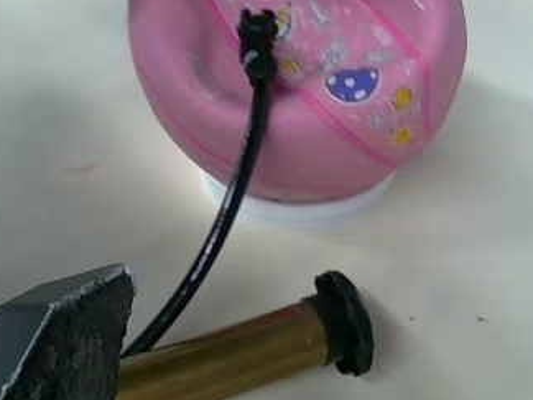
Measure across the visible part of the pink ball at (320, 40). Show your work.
Physical span ≈ 14.8 cm
Opposite edges: (142, 81), (461, 8)
Apparent span = sqrt((461 - 142)^2 + (81 - 8)^2) = 327 px
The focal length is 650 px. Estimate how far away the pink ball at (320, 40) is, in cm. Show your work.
Distance = focal length * physical span / apparent span = 650 * 14.8 / 327 = 29.4 cm
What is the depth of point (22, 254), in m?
0.33
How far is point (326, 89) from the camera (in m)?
0.27
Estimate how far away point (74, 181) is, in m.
0.37
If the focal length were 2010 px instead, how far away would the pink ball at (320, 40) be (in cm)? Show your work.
Distance = focal length * physical span / apparent span = 2010 * 14.8 / 327 = 91.0 cm
